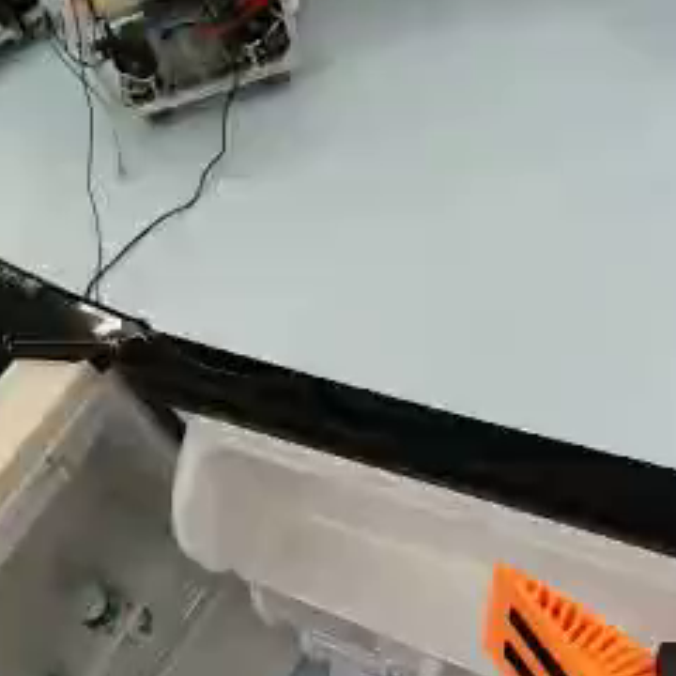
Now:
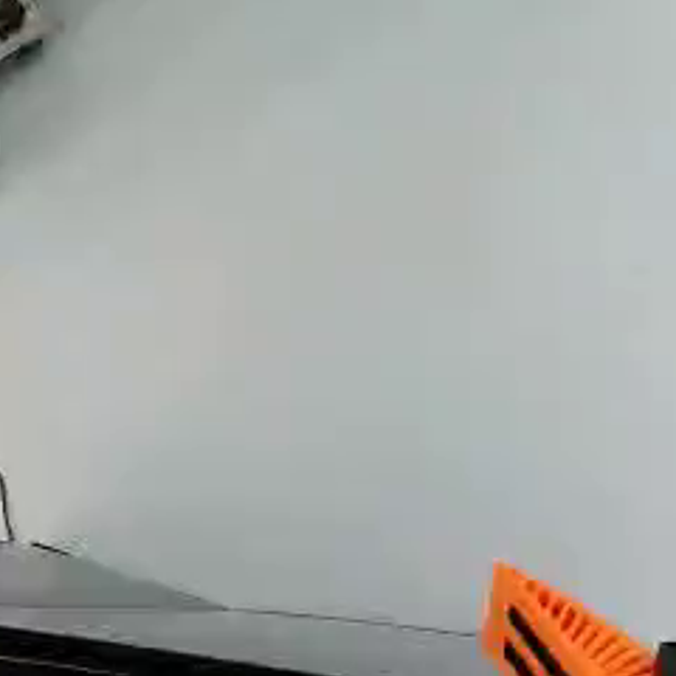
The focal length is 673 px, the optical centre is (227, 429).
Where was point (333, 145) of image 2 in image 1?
[544, 223]
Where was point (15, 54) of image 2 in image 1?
[264, 81]
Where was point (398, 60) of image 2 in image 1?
[626, 166]
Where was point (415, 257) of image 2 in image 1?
[601, 340]
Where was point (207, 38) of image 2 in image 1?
[445, 107]
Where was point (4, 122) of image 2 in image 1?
[235, 134]
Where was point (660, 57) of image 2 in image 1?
out of view
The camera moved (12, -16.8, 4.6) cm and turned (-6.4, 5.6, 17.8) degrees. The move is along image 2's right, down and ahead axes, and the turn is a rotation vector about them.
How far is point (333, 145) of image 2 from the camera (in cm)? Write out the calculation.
Match in image 1: (544, 223)
Lens distortion: small
Corrected for the turn = (544, 223) rotated by (6.4, -5.6, -17.8) degrees = (392, 68)
Shift in y = 68 - 145 = -77 px
Pixels from centre = 68 - 429 = -361 px
Depth = (focal length * move down - pixels from centre * move ahead) / shift = (673 * (-16.8) - (-361) * 4.6) / (-77) = (-11306.4 - (-1660.6)) / (-77) = -9645.8 / (-77) = 125.3 cm
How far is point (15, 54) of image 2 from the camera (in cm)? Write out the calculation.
Match in image 1: (264, 81)
Lens distortion: small
Corrected for the turn = (264, 81) rotated by (6.4, -5.6, -17.8) degrees = (71, -6)
Shift in y = -6 - 54 = -60 px
Pixels from centre = -6 - 429 = -435 px
Depth = (focal length * move down - pixels from centre * move ahead) / shift = (673 * (-16.8) - (-435) * 4.6) / (-60) = (-11306.4 - (-2001)) / (-60) = -9305.4 / (-60) = 155.1 cm
